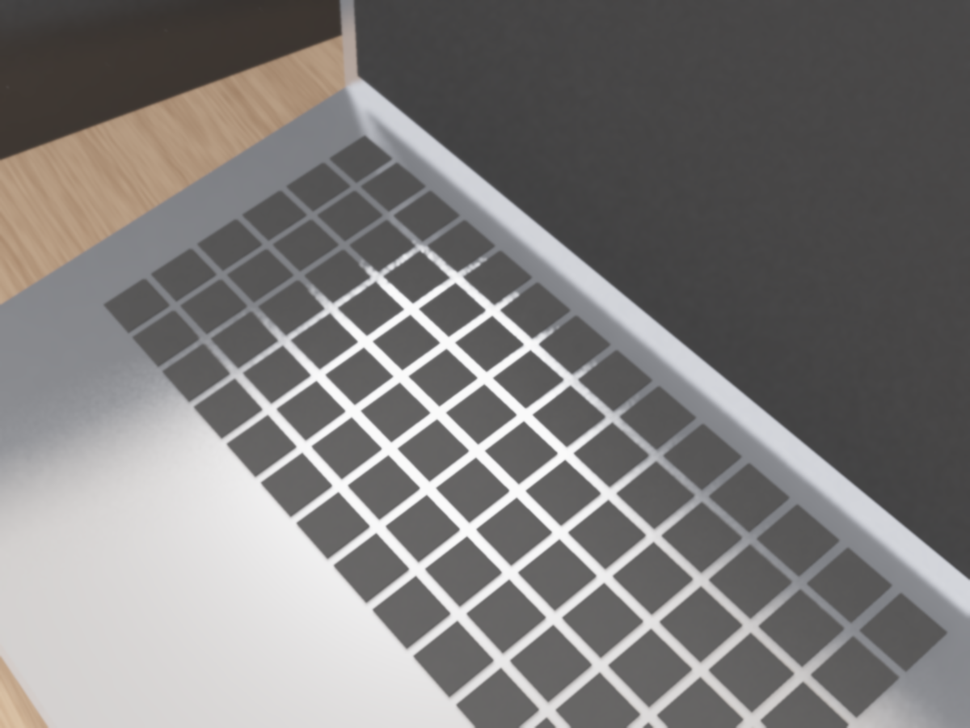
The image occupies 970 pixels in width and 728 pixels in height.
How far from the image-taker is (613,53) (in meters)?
0.395

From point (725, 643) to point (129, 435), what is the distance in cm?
19.4

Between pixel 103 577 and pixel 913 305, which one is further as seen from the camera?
pixel 103 577

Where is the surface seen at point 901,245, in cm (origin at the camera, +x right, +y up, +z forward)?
(10.0, 2.8, 34.1)

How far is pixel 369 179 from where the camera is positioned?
1.638ft

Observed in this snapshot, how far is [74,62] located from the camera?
0.524 metres

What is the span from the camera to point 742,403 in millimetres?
425

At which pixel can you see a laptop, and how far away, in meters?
[522, 390], 0.440 meters

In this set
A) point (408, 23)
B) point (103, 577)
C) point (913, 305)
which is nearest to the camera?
point (913, 305)

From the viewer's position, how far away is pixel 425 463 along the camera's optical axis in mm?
428

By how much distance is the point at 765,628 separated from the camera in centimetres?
38.6

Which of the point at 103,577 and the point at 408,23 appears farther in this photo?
the point at 408,23

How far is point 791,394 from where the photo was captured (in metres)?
0.403

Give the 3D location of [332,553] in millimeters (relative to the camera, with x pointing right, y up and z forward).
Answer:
(-44, -55, 413)

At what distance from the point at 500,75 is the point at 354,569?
159mm

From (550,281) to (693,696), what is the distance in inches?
5.87

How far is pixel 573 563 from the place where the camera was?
403 mm

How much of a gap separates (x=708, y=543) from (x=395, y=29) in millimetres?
205
